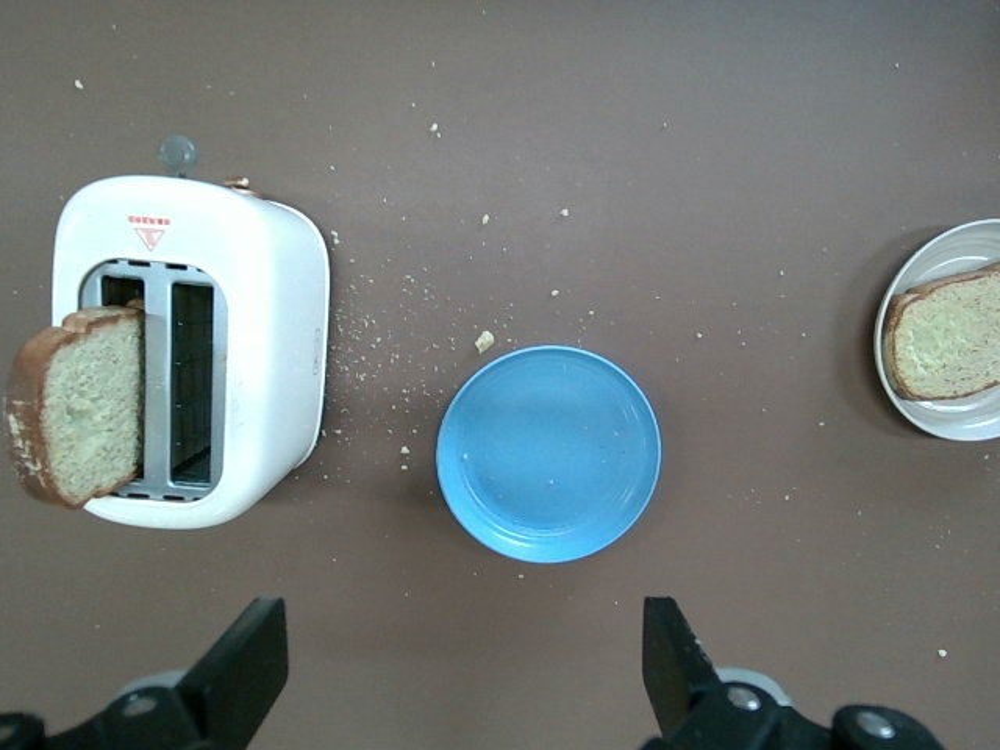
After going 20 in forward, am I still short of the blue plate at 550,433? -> No
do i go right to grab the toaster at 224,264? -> No
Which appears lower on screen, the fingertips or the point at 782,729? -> The point at 782,729
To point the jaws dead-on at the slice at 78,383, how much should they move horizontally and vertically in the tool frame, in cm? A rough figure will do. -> 22 cm to the left, then 5 cm up
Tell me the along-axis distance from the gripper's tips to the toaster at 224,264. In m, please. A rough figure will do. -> Roughly 0.21 m
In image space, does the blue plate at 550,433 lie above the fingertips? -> Yes
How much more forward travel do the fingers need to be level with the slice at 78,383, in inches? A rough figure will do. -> Roughly 6 in
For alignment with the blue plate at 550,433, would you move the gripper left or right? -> Right
